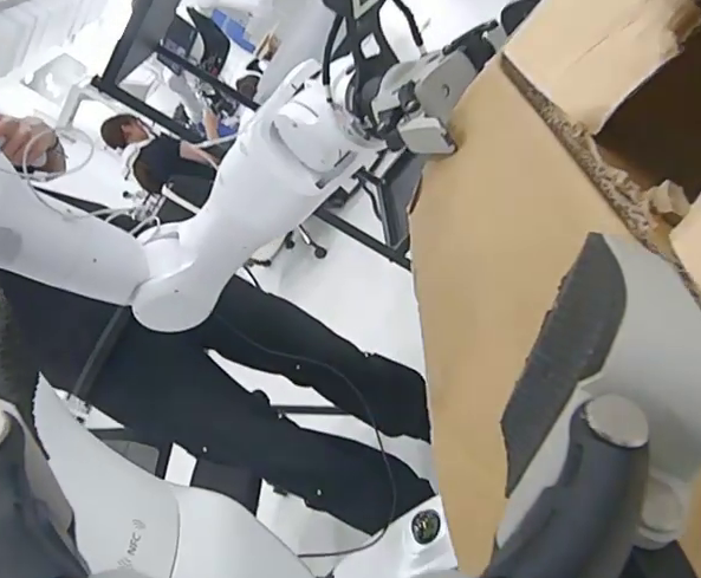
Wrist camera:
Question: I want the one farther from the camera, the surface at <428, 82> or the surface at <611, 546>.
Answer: the surface at <428, 82>

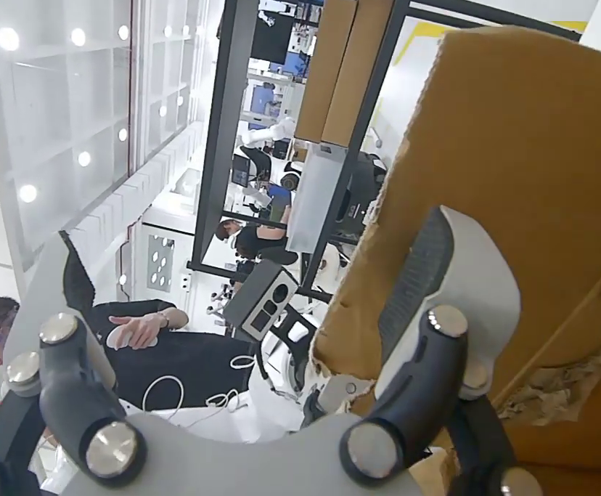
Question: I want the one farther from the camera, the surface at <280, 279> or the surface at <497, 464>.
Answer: the surface at <280, 279>

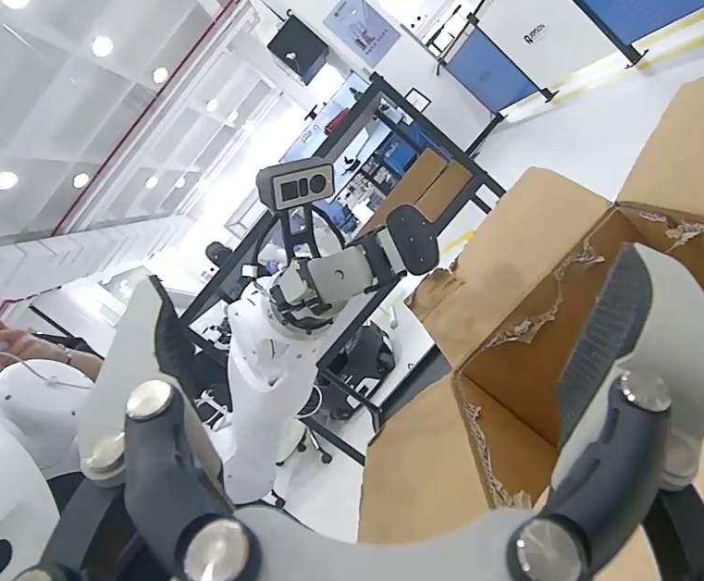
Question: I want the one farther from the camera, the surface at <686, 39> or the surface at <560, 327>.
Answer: the surface at <686, 39>

